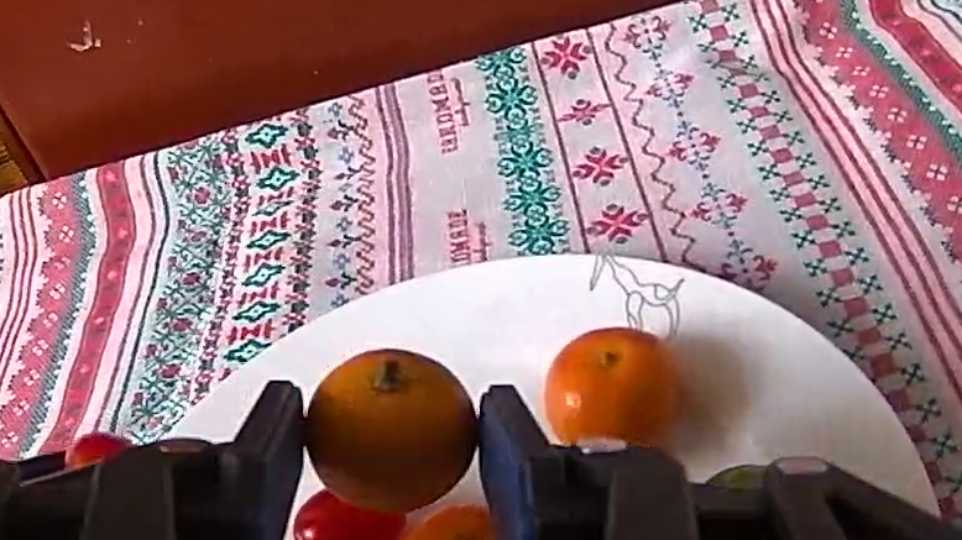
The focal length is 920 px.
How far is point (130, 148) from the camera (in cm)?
39.8
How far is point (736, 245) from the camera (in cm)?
25.1
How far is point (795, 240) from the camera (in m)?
0.245
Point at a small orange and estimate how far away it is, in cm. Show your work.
Pixel: (390, 430)
Edge pixels: (391, 349), (391, 514)
Apparent size = 514 - 349 = 165 px
Physical size ≈ 2.6 cm
Depth = focal length * physical size / apparent size = 920 * 2.6 / 165 = 14.5 cm
